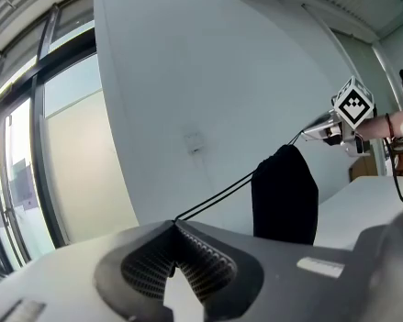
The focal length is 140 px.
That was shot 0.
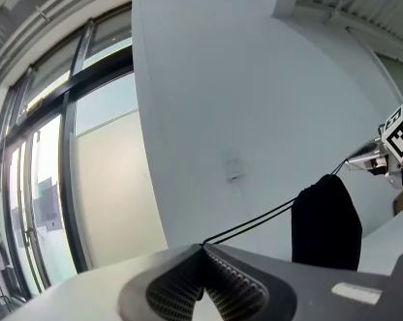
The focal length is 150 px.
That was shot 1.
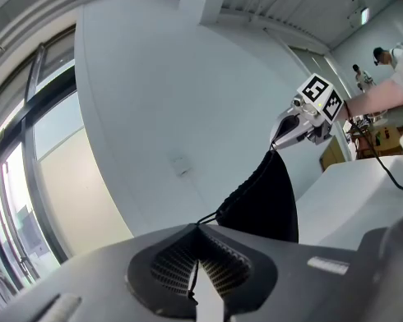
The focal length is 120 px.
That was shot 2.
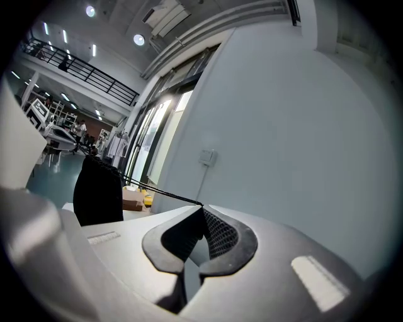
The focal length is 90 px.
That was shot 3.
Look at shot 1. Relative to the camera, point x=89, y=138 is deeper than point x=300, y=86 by 46.3 centimetres.
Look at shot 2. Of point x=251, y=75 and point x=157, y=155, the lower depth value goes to point x=157, y=155.
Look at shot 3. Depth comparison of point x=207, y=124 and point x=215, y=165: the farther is point x=207, y=124.
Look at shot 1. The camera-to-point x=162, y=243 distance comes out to 92.7 centimetres.
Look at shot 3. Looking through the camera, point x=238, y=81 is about 56.6 centimetres away.
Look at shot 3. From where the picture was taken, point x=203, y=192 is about 50.0 centimetres away.
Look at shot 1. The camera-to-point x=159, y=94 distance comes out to 78.3 centimetres.
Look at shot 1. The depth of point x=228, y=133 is 70.7 centimetres.
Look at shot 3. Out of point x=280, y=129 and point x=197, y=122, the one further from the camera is point x=197, y=122.
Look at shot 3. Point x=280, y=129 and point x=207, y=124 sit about 42.3 centimetres from each other.
